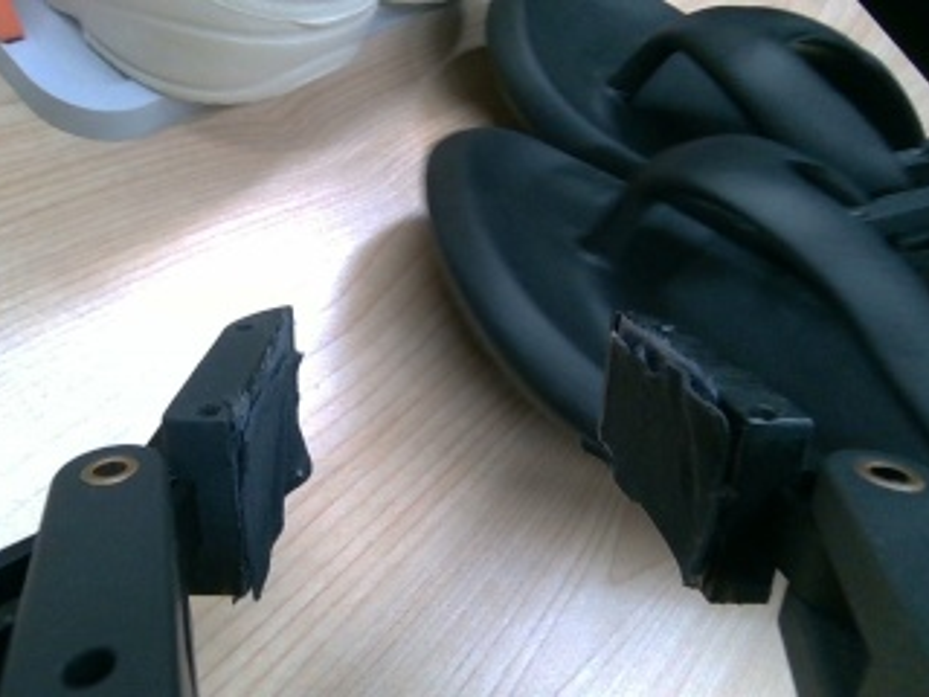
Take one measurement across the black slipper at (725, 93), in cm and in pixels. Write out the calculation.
Actual size: about 14.6 cm
Edge pixels: (501, 76), (912, 108)
Apparent size = sqrt((912 - 501)^2 + (108 - 76)^2) = 412 px
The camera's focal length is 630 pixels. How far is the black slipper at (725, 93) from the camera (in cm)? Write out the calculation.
Depth = focal length * actual size / apparent size = 630 * 14.6 / 412 = 22.3 cm
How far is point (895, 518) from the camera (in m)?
0.059
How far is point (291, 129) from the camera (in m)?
0.205
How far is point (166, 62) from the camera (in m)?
0.165
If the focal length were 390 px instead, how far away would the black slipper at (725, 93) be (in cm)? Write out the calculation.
Depth = focal length * actual size / apparent size = 390 * 14.6 / 412 = 13.8 cm
